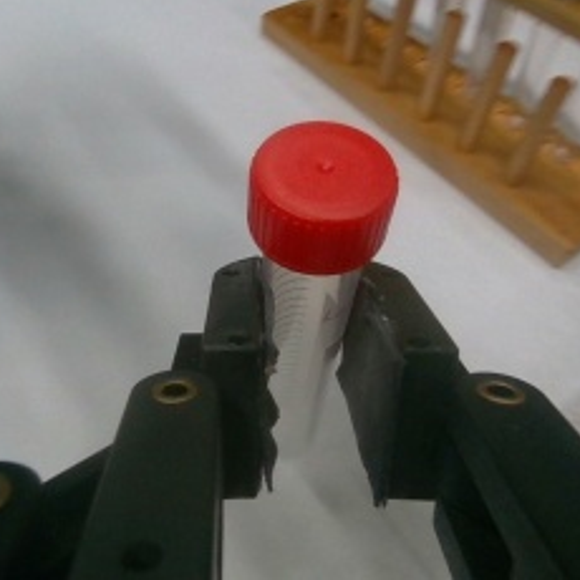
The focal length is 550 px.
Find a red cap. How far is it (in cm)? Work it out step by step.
Pixel: (324, 170)
Opposite edges: (318, 274), (327, 123)
Size in pixels = √((327 − 318)² + (274 − 123)²) = 151 px
Real size ≈ 1.8 cm
Depth = focal length × real size ÷ size in pixels = 550 × 1.8 ÷ 151 = 6.6 cm
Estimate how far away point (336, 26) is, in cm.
34.6
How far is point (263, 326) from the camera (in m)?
0.083
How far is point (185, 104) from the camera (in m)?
0.323
